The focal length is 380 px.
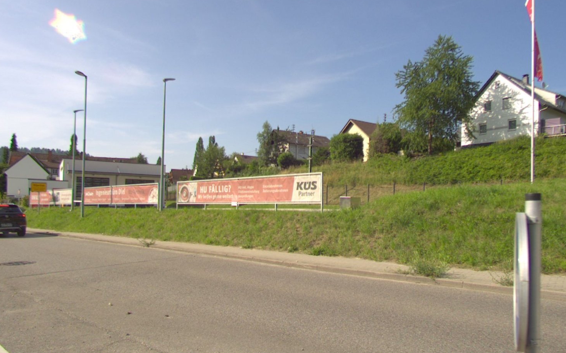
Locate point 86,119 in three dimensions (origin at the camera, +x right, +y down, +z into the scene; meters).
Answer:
(-10.88, -3.07, 21.50)

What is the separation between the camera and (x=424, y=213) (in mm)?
9562

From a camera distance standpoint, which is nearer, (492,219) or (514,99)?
(492,219)

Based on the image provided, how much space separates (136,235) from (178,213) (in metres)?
4.11

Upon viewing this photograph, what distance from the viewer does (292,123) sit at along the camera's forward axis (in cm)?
7883

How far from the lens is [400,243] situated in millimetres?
8847

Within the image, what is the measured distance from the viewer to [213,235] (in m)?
10.6

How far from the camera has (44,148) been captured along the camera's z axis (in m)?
75.9

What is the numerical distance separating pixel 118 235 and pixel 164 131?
8.03m

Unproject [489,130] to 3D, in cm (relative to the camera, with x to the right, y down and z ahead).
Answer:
(2555, -554, 4759)

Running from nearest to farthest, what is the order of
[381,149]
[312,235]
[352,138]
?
[312,235]
[381,149]
[352,138]

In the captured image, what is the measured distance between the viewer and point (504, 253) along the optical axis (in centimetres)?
753

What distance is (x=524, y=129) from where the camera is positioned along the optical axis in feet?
145

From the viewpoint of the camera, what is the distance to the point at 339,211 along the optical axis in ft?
35.9

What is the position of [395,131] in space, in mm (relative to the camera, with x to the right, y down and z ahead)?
(13678, -5344, 46962)

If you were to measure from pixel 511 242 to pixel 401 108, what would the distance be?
4434cm

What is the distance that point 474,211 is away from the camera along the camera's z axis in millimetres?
9095

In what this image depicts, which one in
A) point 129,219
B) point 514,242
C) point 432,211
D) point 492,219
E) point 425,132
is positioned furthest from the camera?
point 425,132

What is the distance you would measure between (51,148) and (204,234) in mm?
78981

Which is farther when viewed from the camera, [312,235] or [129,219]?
[129,219]

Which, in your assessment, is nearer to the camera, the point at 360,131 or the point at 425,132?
the point at 425,132

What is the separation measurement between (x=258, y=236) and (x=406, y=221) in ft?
12.8

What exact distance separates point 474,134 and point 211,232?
4684 cm
